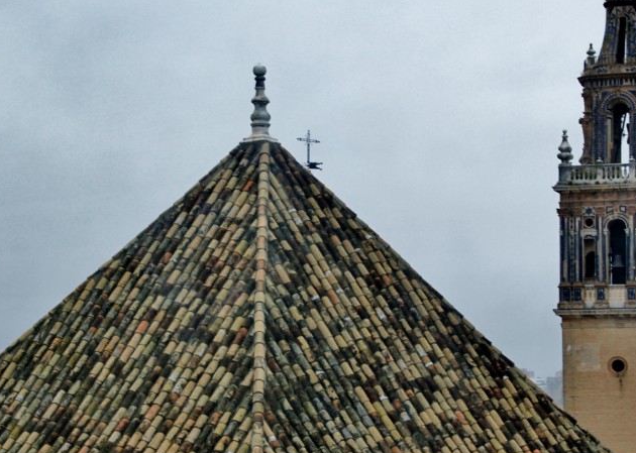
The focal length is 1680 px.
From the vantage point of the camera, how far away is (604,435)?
6781 cm

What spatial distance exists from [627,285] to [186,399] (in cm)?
5908

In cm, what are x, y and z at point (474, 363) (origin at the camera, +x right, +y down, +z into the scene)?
(112, 98, 1197)

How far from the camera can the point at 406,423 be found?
35.9ft

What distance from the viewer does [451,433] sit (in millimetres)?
11147

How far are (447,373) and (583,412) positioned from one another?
2262 inches

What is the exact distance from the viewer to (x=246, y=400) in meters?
10.2

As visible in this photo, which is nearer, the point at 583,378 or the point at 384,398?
the point at 384,398

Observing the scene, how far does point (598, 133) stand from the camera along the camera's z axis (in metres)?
68.6

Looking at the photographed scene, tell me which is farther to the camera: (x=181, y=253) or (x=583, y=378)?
(x=583, y=378)

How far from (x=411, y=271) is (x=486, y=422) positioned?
1.47 metres

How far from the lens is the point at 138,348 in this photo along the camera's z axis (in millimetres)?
11285

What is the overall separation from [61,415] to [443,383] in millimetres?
2616

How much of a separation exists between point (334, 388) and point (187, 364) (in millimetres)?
960

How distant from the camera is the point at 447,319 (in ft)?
40.1

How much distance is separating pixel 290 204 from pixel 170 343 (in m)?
1.58

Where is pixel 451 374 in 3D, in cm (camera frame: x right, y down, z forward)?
(93, 104, 1170)

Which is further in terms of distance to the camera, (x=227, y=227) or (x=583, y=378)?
(x=583, y=378)

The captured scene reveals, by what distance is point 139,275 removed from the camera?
12.0 m

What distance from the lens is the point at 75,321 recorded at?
11994 mm

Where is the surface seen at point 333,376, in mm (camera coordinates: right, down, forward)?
(101, 974, 10846)
